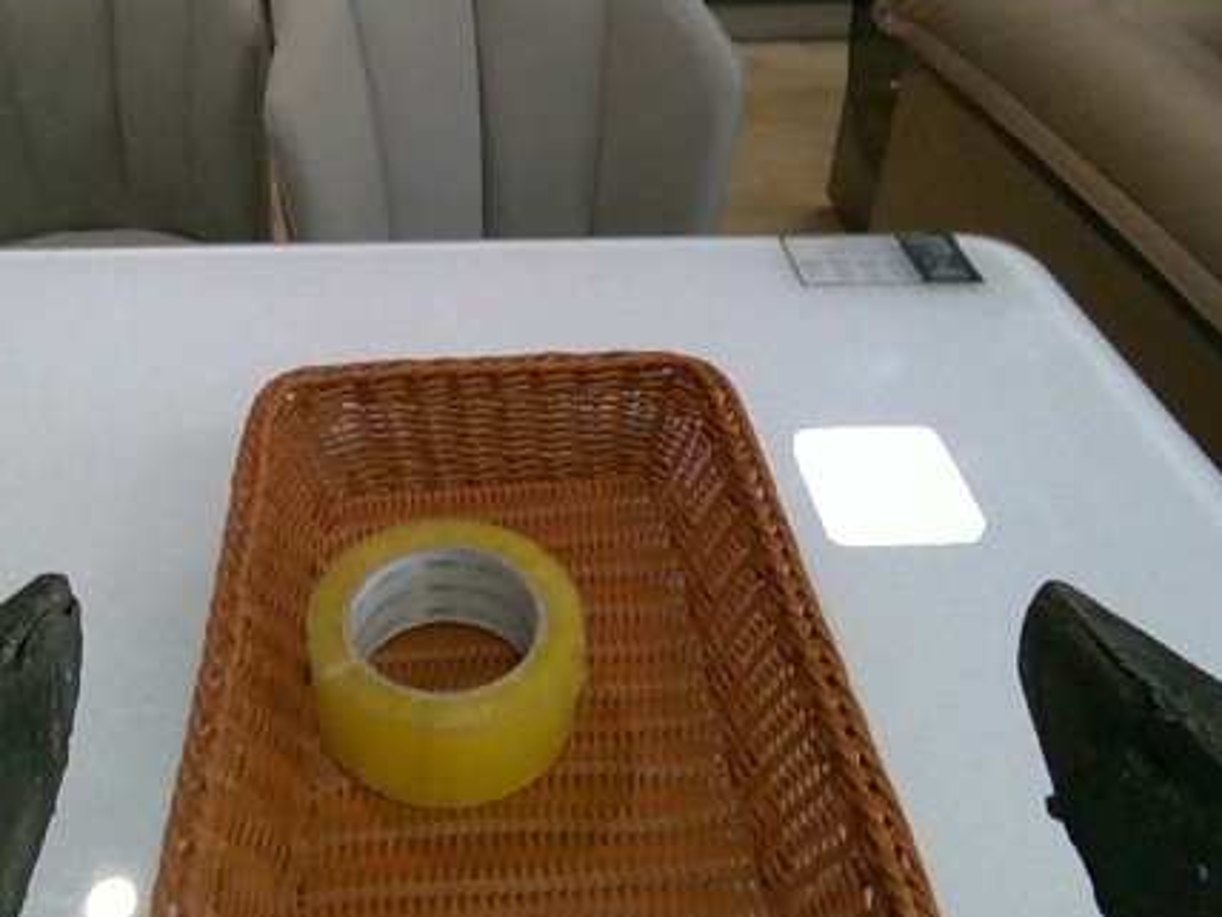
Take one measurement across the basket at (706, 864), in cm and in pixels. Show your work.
Real size ~ 24.3 cm
Edges: (195, 691), (849, 691)
Size in the image = 849 - 195 = 654 px
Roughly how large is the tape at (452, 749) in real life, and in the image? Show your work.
Real size ~ 11.8 cm
Edges: (446, 521), (446, 807)
Size in the image = 807 - 521 = 286 px
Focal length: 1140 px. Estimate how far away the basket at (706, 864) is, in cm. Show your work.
Depth = focal length * real size / size in the image = 1140 * 24.3 / 654 = 42.4 cm
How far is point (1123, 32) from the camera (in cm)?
128.6
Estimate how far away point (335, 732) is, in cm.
44.2
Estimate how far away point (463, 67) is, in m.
1.140
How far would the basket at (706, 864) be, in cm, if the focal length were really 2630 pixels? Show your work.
Depth = focal length * real size / size in the image = 2630 * 24.3 / 654 = 97.7 cm
